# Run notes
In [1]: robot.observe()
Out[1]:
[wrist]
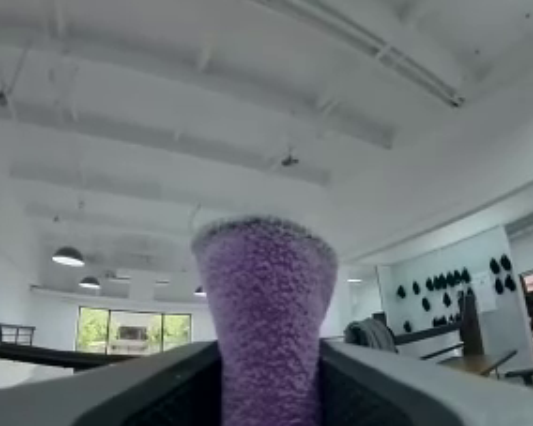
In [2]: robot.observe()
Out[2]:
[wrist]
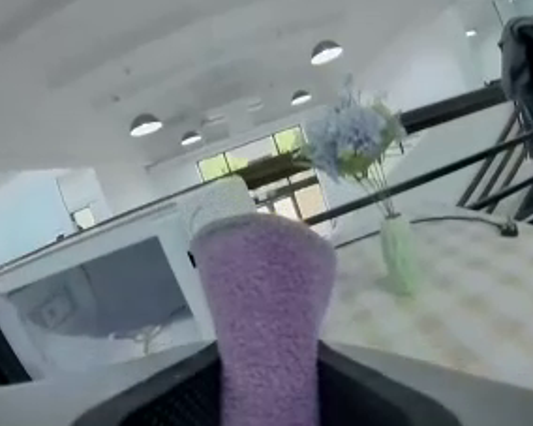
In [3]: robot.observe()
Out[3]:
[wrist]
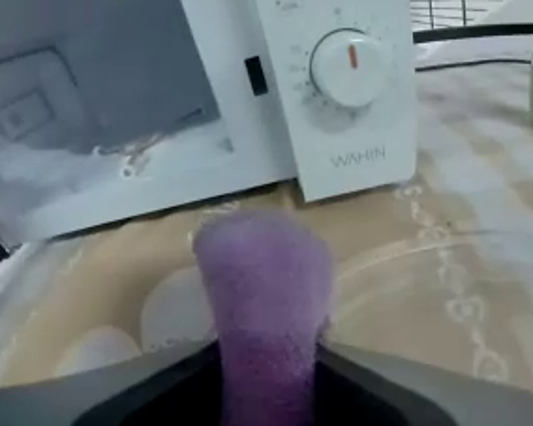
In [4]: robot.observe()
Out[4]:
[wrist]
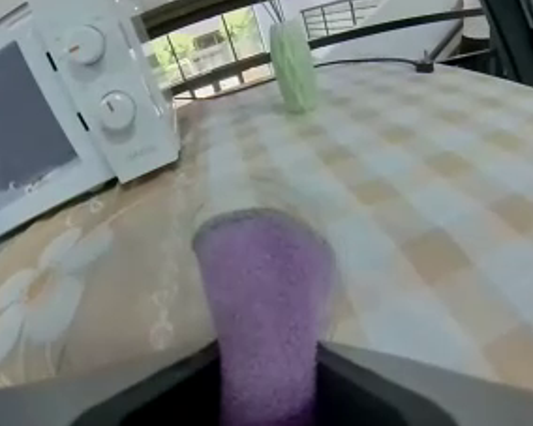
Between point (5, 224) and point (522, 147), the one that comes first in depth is point (522, 147).
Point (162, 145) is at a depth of 0.3 m.
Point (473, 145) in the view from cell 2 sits 2.4 m from the camera.
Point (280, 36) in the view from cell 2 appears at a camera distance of 5.1 m.
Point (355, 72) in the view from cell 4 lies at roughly 0.5 m from the camera.
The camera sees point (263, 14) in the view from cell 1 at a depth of 2.2 m.
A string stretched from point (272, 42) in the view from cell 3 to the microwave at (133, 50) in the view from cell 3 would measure 0.3 m.
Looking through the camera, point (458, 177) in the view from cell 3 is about 0.2 m away.
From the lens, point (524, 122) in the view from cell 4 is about 0.2 m away.
